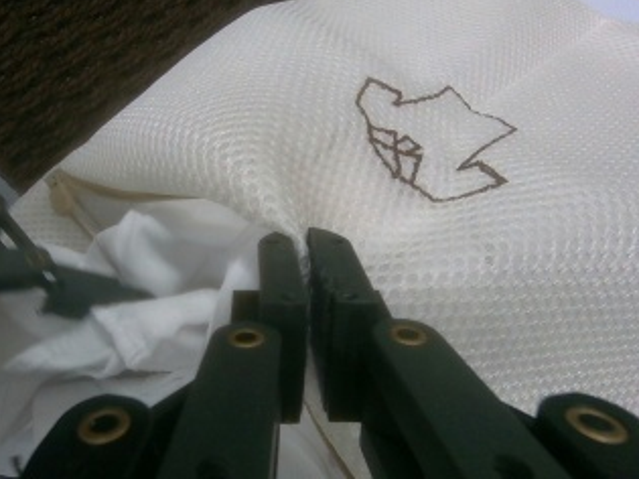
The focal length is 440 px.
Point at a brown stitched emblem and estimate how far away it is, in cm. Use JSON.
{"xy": [429, 139], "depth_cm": 18.7}
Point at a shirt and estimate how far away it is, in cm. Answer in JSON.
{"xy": [155, 277], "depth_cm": 15.6}
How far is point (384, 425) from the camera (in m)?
0.07
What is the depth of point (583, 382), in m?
0.13
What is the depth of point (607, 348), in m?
0.14
